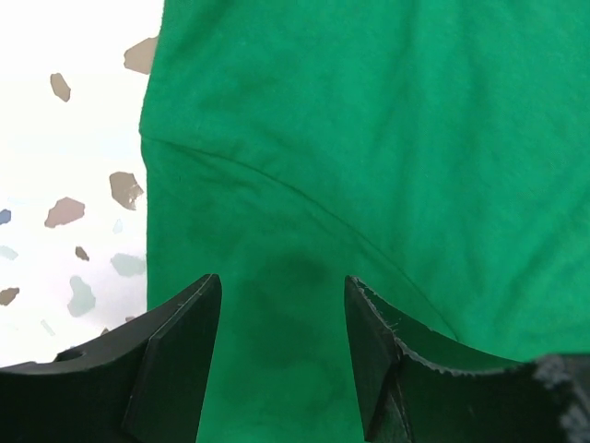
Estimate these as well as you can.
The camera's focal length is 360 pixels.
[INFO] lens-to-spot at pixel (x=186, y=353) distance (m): 0.103
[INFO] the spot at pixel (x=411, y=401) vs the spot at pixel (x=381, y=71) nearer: spot at pixel (x=411, y=401)
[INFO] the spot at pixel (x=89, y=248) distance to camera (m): 0.183
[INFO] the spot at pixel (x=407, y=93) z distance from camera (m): 0.173
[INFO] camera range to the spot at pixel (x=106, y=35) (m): 0.169
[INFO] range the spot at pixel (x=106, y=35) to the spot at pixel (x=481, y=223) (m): 0.205
